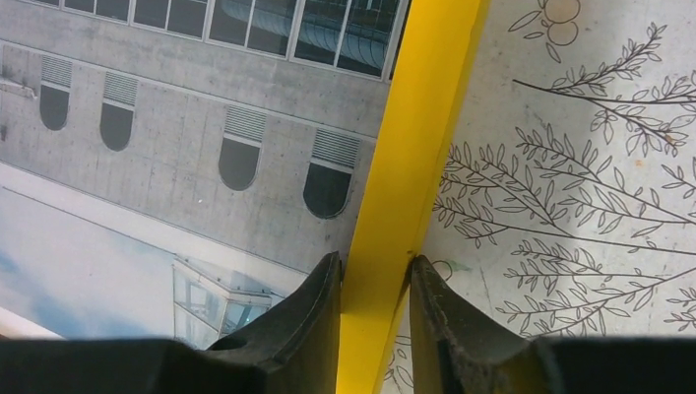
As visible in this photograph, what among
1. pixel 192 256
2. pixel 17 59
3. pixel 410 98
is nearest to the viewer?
pixel 410 98

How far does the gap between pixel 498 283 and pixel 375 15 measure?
99 mm

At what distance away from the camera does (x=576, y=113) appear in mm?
129

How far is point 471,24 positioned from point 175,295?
0.514ft

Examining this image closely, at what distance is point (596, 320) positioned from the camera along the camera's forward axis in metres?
0.13

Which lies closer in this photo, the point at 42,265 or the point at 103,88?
the point at 103,88

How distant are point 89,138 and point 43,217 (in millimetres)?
48

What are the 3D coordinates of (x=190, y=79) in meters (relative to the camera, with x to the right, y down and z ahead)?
(-0.062, -0.046, 0.174)

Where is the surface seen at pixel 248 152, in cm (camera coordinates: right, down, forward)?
(-3.7, -1.7, 16.4)

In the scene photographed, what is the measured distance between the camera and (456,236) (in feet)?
0.48

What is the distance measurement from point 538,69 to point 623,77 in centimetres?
2.5

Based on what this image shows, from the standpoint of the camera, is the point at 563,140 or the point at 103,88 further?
the point at 103,88

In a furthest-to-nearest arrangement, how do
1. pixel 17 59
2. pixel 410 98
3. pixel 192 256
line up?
pixel 17 59
pixel 192 256
pixel 410 98

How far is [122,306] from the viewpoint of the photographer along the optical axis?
198 millimetres

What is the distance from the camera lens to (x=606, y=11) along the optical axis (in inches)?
4.88

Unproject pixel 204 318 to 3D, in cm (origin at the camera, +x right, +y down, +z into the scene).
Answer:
(-6.0, 5.1, 18.0)

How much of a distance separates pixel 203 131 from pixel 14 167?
112 millimetres

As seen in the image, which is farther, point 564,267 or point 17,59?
point 17,59

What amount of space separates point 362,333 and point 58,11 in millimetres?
191

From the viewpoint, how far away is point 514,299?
0.14 meters

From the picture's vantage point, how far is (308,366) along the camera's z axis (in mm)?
74

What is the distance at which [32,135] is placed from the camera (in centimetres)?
20.9

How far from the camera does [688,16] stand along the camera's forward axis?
0.383 ft
